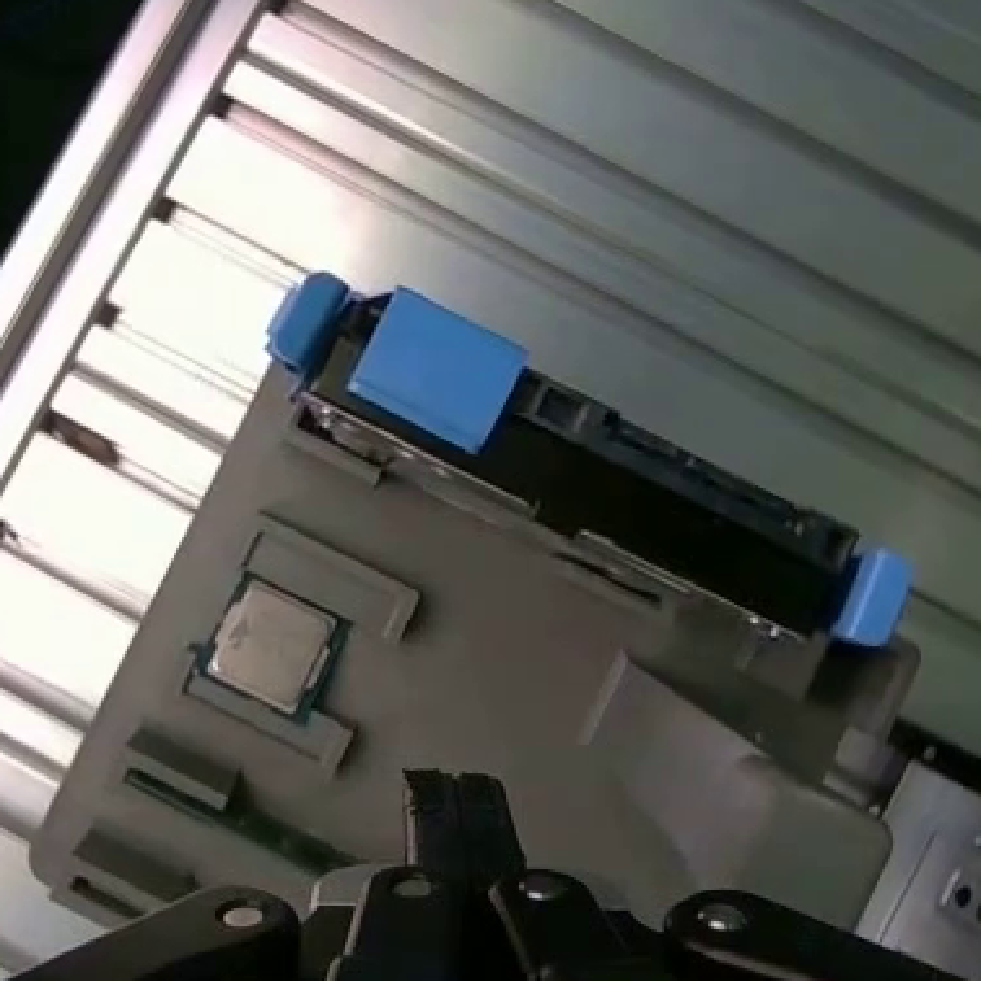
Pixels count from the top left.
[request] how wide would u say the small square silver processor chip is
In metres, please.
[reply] about 0.034 m
